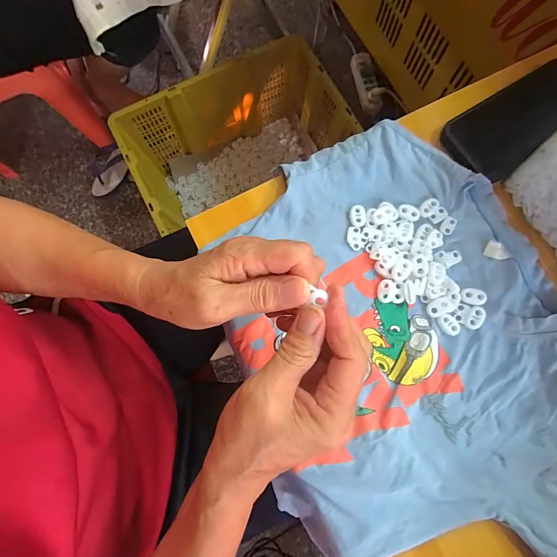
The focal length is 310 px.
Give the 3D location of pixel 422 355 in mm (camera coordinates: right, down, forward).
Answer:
(133, 71, 290)

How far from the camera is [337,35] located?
0.972 m

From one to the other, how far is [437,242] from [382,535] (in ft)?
0.871

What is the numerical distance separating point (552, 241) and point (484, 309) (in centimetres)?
9.5

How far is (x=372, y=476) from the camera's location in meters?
0.271

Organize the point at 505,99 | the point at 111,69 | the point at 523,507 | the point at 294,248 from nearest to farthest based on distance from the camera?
the point at 294,248
the point at 523,507
the point at 505,99
the point at 111,69

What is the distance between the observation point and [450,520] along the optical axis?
0.866 feet

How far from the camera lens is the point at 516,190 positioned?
308mm

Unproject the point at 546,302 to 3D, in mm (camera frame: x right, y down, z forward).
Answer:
(257, 23, 299)

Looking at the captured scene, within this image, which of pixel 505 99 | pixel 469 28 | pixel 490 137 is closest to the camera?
pixel 505 99

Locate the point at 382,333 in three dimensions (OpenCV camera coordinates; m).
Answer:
(0.100, 0.053, 0.300)

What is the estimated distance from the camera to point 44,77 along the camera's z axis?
0.668 m

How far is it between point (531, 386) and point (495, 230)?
15.0cm

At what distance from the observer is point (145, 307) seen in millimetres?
225

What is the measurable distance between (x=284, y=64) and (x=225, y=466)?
2.684 ft

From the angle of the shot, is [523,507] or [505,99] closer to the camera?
[523,507]

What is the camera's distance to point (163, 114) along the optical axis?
720 mm

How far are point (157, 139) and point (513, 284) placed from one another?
0.791 m

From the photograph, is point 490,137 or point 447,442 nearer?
point 447,442

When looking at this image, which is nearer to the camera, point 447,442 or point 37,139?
point 447,442

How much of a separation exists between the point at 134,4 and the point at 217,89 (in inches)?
10.44

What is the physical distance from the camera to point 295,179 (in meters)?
0.317

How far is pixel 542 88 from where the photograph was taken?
1.302ft
